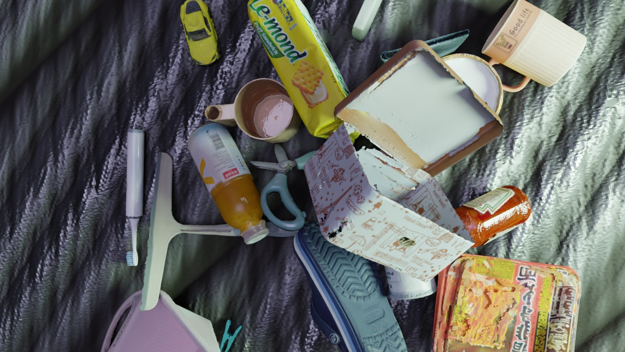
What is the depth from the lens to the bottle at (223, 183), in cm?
66.7
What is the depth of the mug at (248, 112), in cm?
66.0
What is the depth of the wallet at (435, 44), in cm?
63.6
